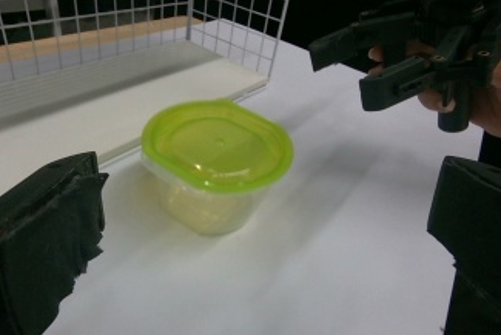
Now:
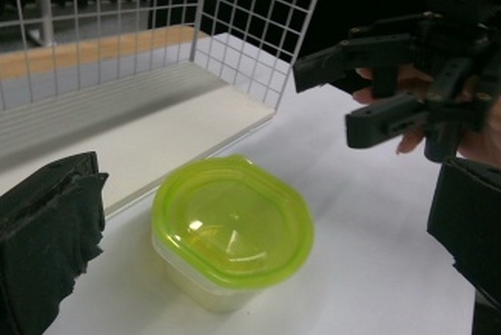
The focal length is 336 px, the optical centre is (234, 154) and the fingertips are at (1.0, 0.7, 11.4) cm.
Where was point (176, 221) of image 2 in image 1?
[165, 148]
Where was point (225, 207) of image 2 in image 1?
[212, 138]
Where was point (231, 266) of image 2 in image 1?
[217, 179]
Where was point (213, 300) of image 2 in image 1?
[203, 220]
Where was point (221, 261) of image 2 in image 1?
[208, 175]
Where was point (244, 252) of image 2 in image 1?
[229, 168]
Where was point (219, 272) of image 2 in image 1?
[206, 182]
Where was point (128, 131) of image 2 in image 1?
[128, 95]
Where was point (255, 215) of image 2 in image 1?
[239, 143]
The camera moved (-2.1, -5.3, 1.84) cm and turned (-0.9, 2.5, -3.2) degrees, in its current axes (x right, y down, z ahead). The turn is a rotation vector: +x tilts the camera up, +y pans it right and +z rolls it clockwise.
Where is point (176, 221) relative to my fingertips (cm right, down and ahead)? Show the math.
Same point in image 1: (165, 148)
Lens distortion: small
Without the rotation = (165, 148) rotated by (0.9, -2.5, 3.2) degrees = (150, 138)
Parallax in y = 138 - 221 = -83 px
Pixels from centre = 138 - 154 = -16 px
Depth = (focal length * move down - pixels from centre * move ahead) / parallax = (336 * (-5.3) - (-16) * 1.84) / (-83) = (-1780.8 - (-29.44)) / (-83) = -1751.36 / (-83) = 21.1 cm
Right of the camera = (x - centre x) * depth / focal length = (176 - 234) * 21.1 / 336 = -3.6 cm
Down from the camera = (y - centre y) * depth / focal length = (221 - 154) * 21.1 / 336 = 4.2 cm
Offset = (right, down, depth) - fingertips = (-3.6, 4.2, 21.1) - (1.0, 0.7, 11.4) = (-4.6, 3.5, 9.7) cm
Would closing now pinch that exact spot? no
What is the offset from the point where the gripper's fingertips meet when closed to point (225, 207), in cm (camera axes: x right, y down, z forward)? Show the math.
Same point in image 1: (212, 138)
Lens distortion: small
Without the rotation = (212, 138) rotated by (0.9, -2.5, 3.2) degrees = (198, 131)
Parallax in y = 131 - 207 = -76 px
Pixels from centre = 131 - 154 = -23 px
Depth = (focal length * move down - pixels from centre * move ahead) / parallax = (336 * (-5.3) - (-23) * 1.84) / (-76) = (-1780.8 - (-42.32)) / (-76) = -1738.48 / (-76) = 22.9 cm
Right of the camera = (x - centre x) * depth / focal length = (225 - 234) * 22.9 / 336 = -0.6 cm
Down from the camera = (y - centre y) * depth / focal length = (207 - 154) * 22.9 / 336 = 3.6 cm
Offset = (right, down, depth) - fingertips = (-0.6, 3.6, 22.9) - (1.0, 0.7, 11.4) = (-1.6, 2.9, 11.5) cm
Would closing now pinch that exact spot? no
